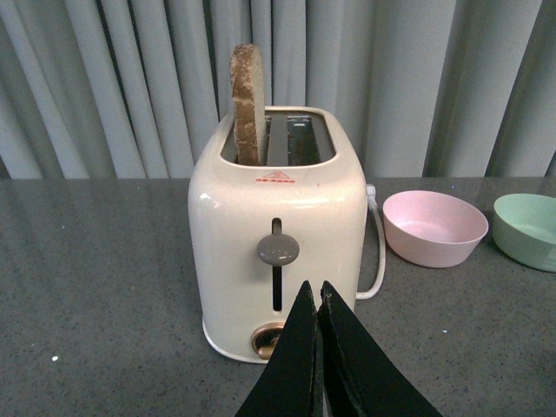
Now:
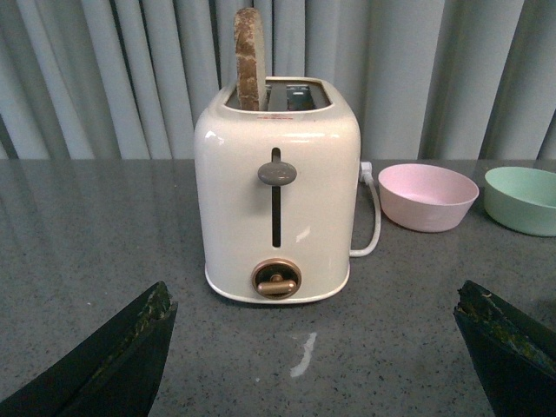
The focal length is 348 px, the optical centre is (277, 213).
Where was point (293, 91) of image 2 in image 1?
[294, 123]
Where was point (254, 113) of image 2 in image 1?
[252, 169]
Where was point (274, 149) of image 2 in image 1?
[274, 220]
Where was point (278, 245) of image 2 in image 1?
[279, 309]
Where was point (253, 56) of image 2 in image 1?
[251, 100]
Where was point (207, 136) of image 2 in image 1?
[201, 198]
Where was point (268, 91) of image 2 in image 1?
[267, 123]
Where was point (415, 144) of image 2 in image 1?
[420, 159]
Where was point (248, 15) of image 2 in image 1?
[245, 55]
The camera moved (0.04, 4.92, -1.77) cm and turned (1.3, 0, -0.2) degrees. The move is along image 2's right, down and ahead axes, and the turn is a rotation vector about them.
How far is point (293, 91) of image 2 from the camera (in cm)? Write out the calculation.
Same point in image 1: (294, 123)
Lens distortion: small
With the camera's turn undone = (294, 123) rotated by (-1.3, 0, 0.2) degrees = (294, 131)
Parallax in y = 131 - 91 = 40 px
Pixels from centre = 131 - 213 = -82 px
Depth = (focal length · move down - pixels from centre · move ahead) / parallax = (348 · 4.92 - (-82) · (-1.77)) / 40 = (1712.16 - 145.14) / 40 = 1567.02 / 40 = 39.2 cm
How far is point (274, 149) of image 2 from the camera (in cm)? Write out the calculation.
Same point in image 1: (274, 220)
Lens distortion: small
With the camera's turn undone = (274, 220) rotated by (-1.3, 0, 0.2) degrees = (274, 228)
Parallax in y = 228 - 149 = 79 px
Pixels from centre = 228 - 213 = 15 px
Depth = (focal length · move down - pixels from centre · move ahead) / parallax = (348 · 4.92 - 15 · (-1.77)) / 79 = (1712.16 - (-26.55)) / 79 = 1738.71 / 79 = 22.0 cm
